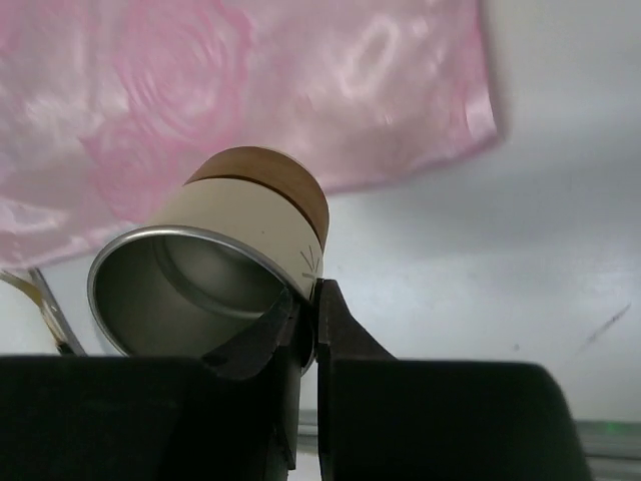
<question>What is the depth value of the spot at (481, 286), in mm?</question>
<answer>Close to 274 mm.</answer>
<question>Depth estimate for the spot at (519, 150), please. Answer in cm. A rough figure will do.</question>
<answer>Looks like 24 cm.</answer>
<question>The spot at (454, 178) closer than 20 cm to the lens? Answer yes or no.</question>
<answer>no</answer>
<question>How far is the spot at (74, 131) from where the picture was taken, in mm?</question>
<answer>Looks like 367 mm.</answer>
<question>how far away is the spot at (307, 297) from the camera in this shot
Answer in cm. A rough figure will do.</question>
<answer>I'd estimate 12 cm.</answer>
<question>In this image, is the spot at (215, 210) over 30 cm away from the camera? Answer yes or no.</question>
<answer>no</answer>
